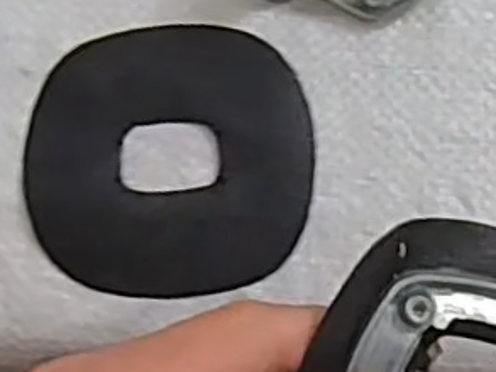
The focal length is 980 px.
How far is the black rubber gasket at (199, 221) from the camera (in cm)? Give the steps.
Edges: (23, 162), (315, 162)
Real size ≈ 8.3 cm
Size in pixels = 315 − 23 = 292 px
Distance from the camera = focal length × real size ÷ size in pixels = 980 × 8.3 ÷ 292 = 27.9 cm
